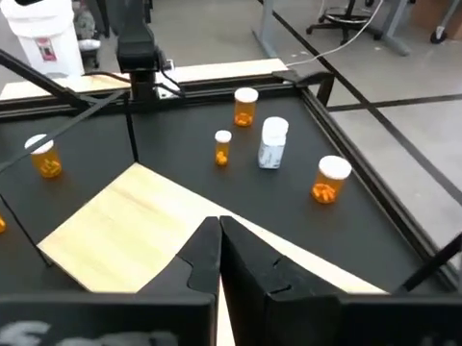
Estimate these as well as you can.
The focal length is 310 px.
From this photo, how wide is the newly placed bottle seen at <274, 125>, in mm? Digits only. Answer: 40
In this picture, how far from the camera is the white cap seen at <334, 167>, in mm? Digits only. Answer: 472
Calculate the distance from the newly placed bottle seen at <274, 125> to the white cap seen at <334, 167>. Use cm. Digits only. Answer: 11.7
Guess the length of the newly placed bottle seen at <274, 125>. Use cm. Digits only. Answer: 9.2
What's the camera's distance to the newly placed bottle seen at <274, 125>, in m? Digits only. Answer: 0.522
